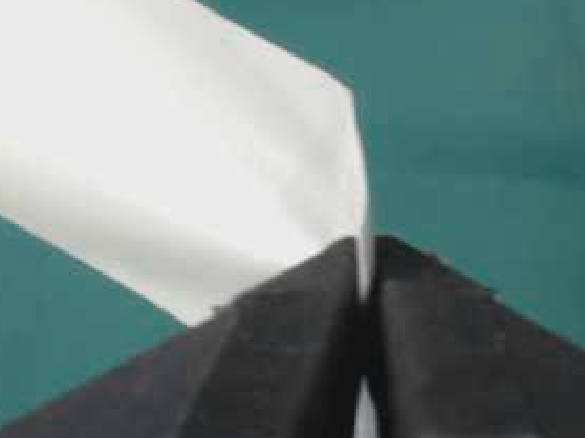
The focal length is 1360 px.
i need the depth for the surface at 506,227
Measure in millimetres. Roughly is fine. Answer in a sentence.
From the viewpoint of this photo, the surface at 506,227 is 351 mm away.

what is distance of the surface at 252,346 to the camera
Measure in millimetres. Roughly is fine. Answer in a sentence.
The estimated depth of the surface at 252,346 from the camera is 114 mm.

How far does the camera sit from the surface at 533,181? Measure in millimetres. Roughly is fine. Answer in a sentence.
From where the picture was taken, the surface at 533,181 is about 362 mm away.

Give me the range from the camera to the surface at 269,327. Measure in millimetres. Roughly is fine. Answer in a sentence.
In camera coordinates, the surface at 269,327 has a depth of 120 mm.

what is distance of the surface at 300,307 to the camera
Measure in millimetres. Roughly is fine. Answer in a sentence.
The range from the camera to the surface at 300,307 is 127 mm.

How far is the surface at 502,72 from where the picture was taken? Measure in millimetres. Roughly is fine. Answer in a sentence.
Relative to the camera, the surface at 502,72 sits at a depth of 398 mm.

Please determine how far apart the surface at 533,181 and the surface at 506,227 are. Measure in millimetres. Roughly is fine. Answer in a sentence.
The straight-line distance between the surface at 533,181 and the surface at 506,227 is 19 mm.

